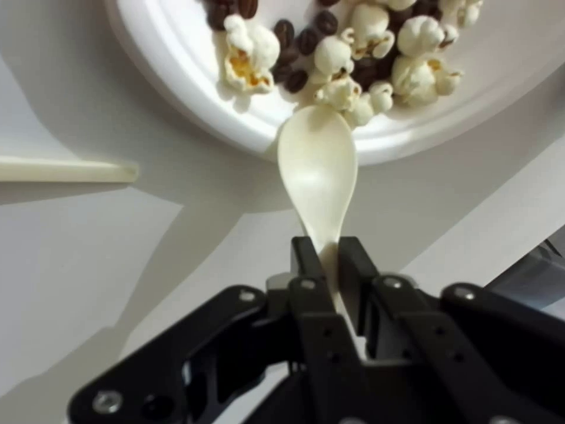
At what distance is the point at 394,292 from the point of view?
0.125 meters

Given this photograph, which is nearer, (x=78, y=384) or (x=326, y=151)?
(x=326, y=151)

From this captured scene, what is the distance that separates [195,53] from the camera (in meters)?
0.157

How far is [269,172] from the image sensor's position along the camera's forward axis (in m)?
0.218

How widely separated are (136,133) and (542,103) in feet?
0.728

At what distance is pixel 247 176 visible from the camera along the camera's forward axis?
21.4 centimetres

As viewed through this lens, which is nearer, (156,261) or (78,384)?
(156,261)

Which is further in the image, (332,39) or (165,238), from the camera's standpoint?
(165,238)

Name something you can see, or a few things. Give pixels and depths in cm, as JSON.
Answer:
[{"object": "white spoon", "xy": [319, 162], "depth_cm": 18.4}, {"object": "popcorn", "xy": [332, 56], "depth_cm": 17.5}, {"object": "shallow white bowl", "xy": [488, 85], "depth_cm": 21.4}]

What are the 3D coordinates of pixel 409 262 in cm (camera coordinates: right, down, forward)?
(9.0, 3.6, 31.5)

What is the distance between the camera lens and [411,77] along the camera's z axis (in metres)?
0.191

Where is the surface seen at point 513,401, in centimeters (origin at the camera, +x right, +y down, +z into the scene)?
(3.9, 3.2, 7.7)

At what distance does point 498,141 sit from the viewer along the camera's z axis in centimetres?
26.3

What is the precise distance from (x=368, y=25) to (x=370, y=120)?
0.147 ft

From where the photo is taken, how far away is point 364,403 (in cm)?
7.5

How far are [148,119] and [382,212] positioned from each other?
15.4 centimetres

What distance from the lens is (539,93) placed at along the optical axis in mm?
248

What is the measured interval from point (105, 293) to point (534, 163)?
0.904ft
